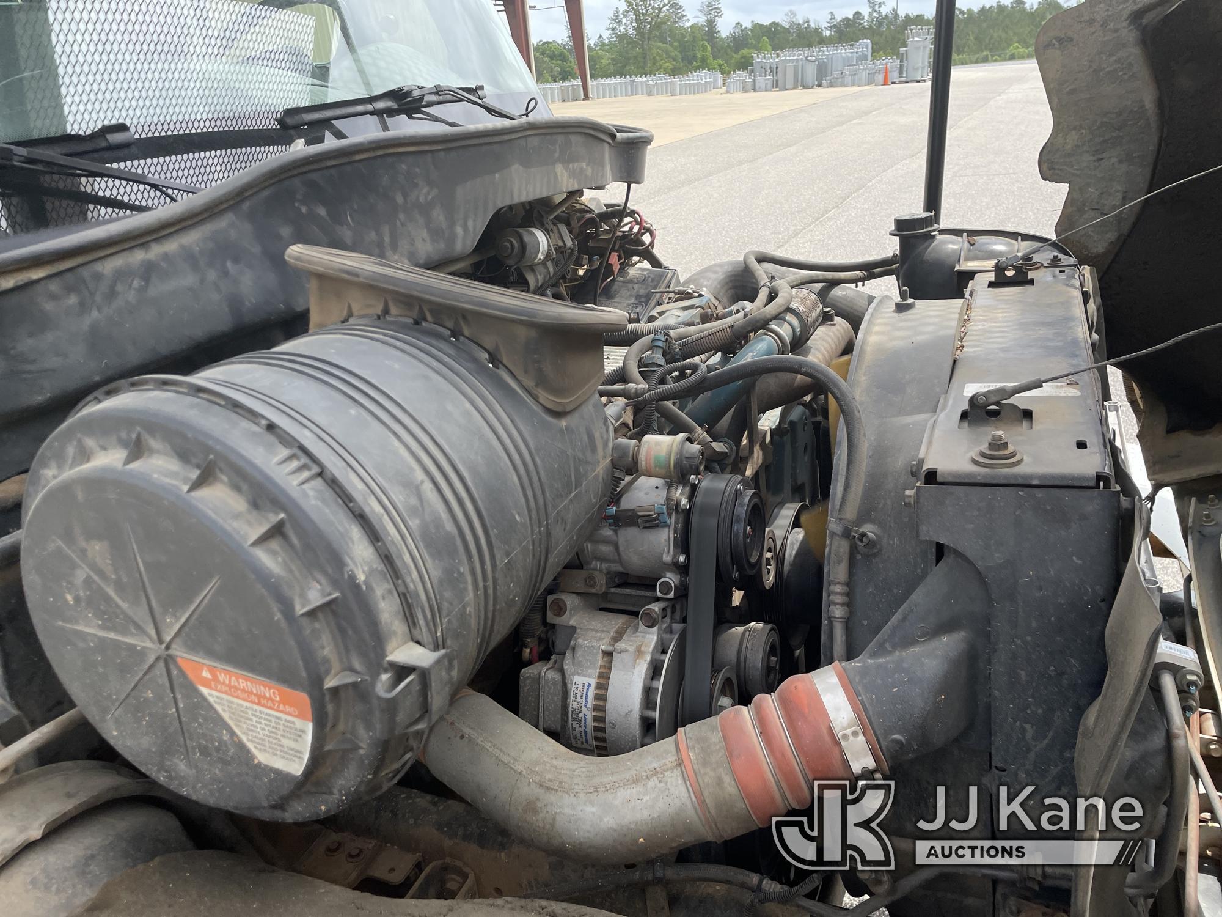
What would a ruler say the hose clamp at column 845, row 724 is, lengthwise? I need it in m. No need to be exact.

Approximately 0.1 metres.

Which would the camera see as farther away: the metal pipe at column 705, row 757 or the air filter housing at column 305, row 551?

The metal pipe.

The metal pipe at column 705, row 757 width? I need it in m. No need to be exact.

Approximately 0.1 metres.

So how far away from us is the hose clamp at column 845, row 724 in this picture? I need it in m. No need to be exact.

Approximately 1.3 metres.

The air filter housing at column 305, row 551 width? I need it in m. No need to be exact.

Approximately 0.4 metres.

